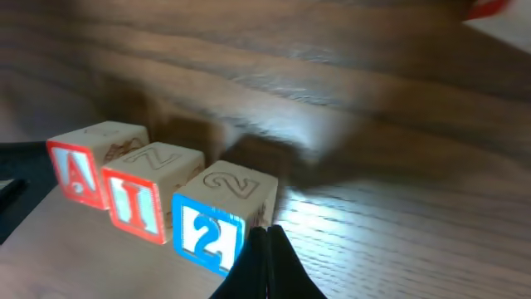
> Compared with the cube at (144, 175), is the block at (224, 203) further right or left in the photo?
right
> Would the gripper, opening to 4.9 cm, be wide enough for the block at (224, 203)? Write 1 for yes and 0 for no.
1
